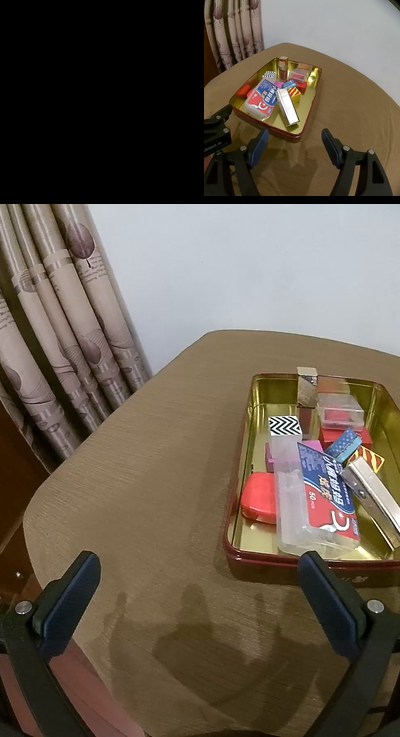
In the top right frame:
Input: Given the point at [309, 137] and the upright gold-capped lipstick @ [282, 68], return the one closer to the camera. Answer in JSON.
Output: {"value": "point at [309, 137]"}
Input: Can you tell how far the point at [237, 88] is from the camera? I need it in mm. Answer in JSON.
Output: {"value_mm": 258}
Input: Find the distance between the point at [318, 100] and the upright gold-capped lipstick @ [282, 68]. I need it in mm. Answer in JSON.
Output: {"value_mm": 152}
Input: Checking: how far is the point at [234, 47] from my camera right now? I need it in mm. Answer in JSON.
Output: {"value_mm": 519}
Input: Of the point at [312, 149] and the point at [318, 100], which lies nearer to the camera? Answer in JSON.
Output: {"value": "point at [312, 149]"}
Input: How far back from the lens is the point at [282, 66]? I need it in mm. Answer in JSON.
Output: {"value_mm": 281}
